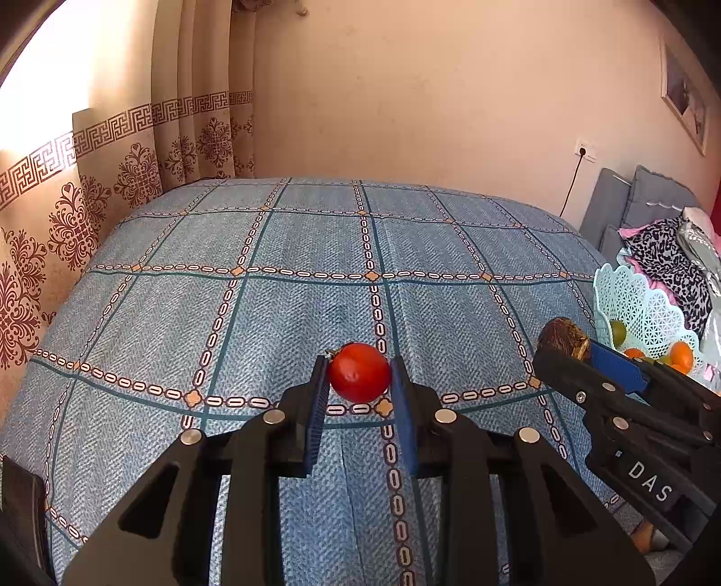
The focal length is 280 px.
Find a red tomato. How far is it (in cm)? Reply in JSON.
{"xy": [359, 371], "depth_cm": 11.0}
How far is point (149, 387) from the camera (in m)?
0.145
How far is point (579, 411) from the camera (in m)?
0.159
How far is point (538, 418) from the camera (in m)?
0.159
